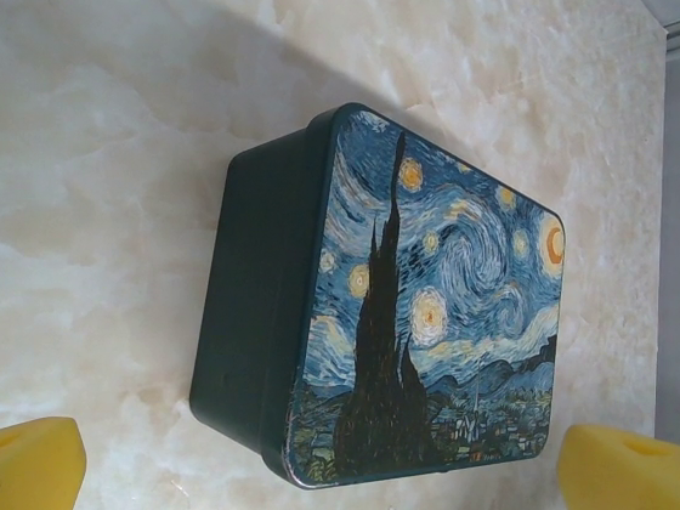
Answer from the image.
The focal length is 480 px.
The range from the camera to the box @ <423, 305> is 18.5 cm.
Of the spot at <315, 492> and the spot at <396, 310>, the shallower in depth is the spot at <396, 310>.
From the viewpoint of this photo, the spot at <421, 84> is 30.9 cm away.
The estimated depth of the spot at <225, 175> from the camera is 21.3 cm.
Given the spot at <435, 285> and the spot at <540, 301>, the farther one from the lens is the spot at <540, 301>.
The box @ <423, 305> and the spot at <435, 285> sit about 1.1 cm from each other.
